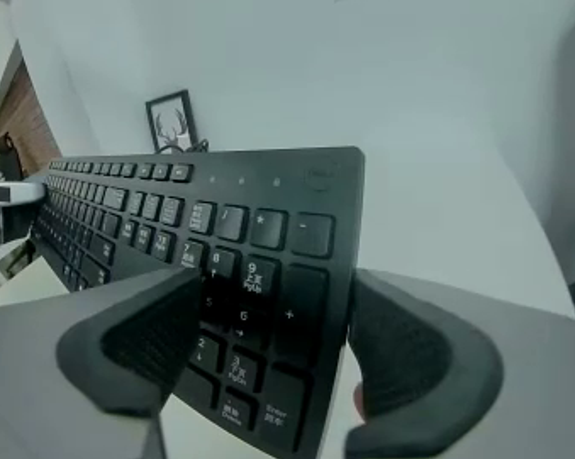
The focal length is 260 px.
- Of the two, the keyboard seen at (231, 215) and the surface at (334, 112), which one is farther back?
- The surface at (334, 112) lies farther out.
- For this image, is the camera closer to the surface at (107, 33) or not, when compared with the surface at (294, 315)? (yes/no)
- no
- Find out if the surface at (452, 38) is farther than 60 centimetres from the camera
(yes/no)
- no
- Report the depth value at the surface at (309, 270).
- Roughly 11 centimetres from the viewpoint.
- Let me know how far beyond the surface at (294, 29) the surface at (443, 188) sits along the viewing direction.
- Depth difference is 10 centimetres.
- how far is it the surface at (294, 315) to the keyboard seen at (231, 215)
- Around 5 centimetres.
